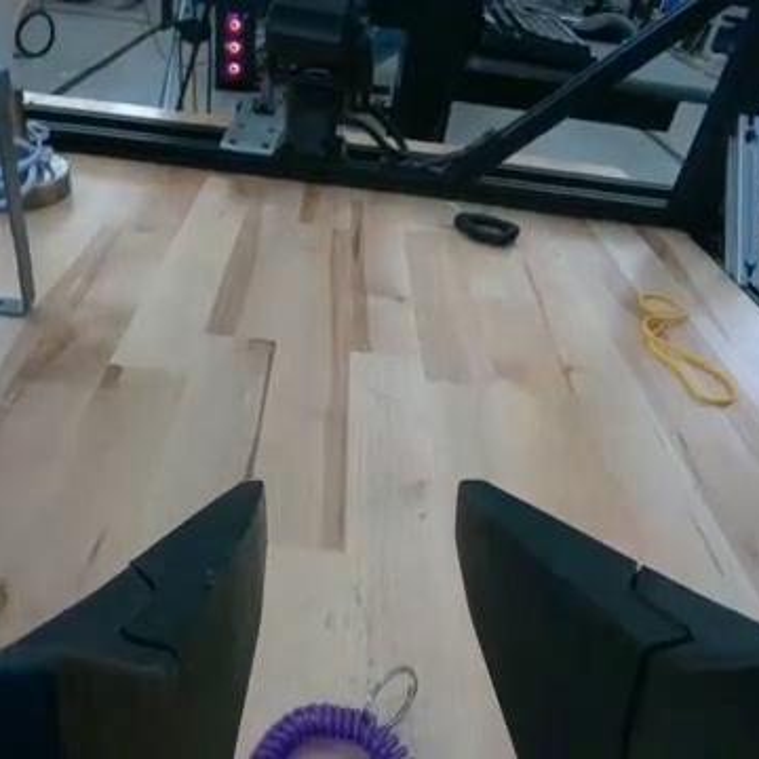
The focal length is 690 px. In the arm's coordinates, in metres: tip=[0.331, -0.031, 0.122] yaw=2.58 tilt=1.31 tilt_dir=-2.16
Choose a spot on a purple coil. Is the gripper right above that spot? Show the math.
Purple coil: pixel (321, 719)
Where the gripper would land: below the image
Offset right in the image ≈ 0.010 m
Offset up in the image ≈ 0.035 m
Image right, in the arm's axes = (cos(yaw), sin(yaw)) = (cos(2.58), sin(2.58)) = (-0.846, 0.533)
Image up, in the arm's axes = (-sin(yaw), cos(yaw)) = (-0.533, -0.846)
Move = offset right · image right + offset up · image up = 0.010 · (-0.846, 0.533) + 0.035 · (-0.533, -0.846) = (-0.027, -0.024) m
Target = tip + move = (0.331, -0.031) + (-0.027, -0.024) = (0.304, -0.055) m
Distance to move = √((-0.027)² + (-0.024)²) = 0.036 m
Lined up (within 0.02 m)? 0.036 ≥ 0.02, so no
